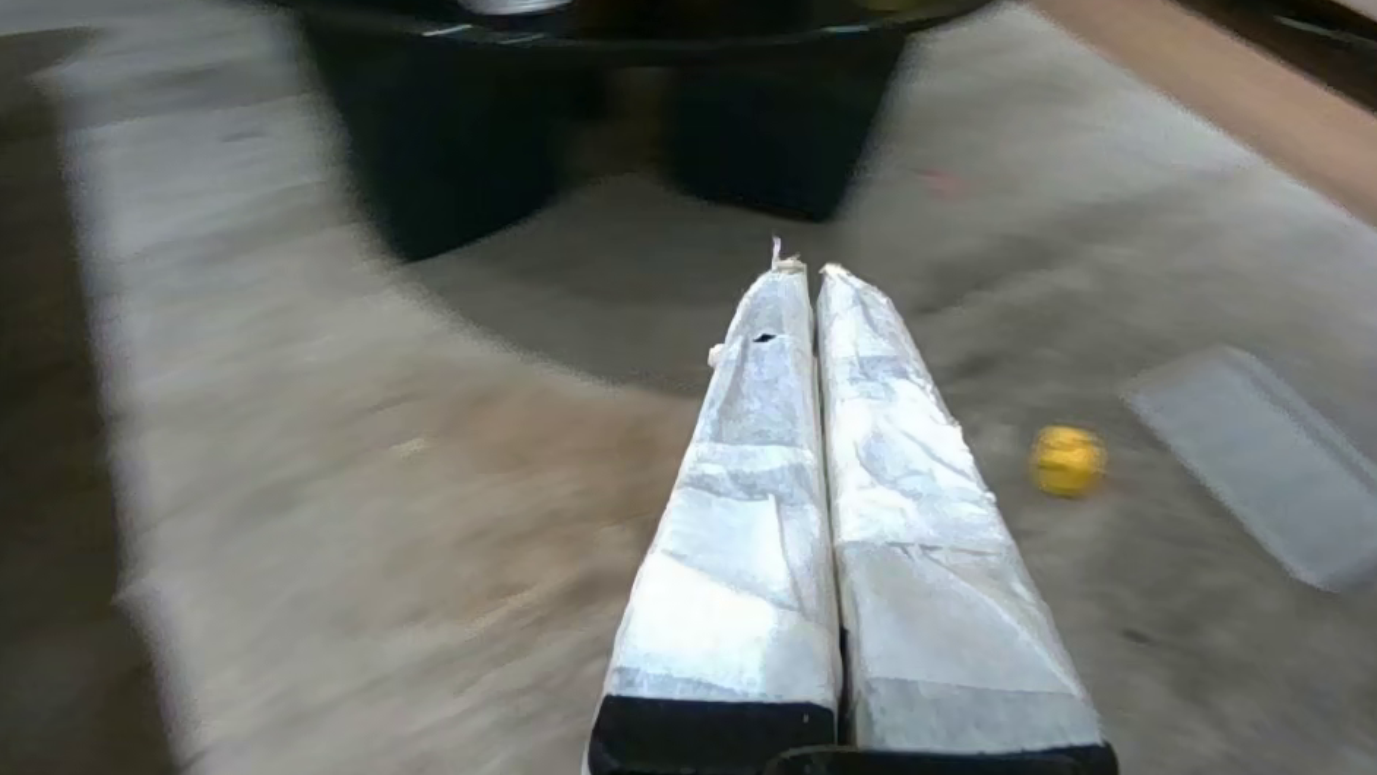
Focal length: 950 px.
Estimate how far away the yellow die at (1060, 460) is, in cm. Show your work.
Real size ≈ 6.7 cm
Edge pixels: (1032, 456), (1103, 467)
Size in the image = √((1103 - 1032)² + (467 - 456)²) = 72 px
Depth = focal length × real size / size in the image = 950 × 6.7 / 72 = 88.4 cm
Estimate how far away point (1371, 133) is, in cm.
147.9
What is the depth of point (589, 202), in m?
1.176
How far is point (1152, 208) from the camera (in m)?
1.279
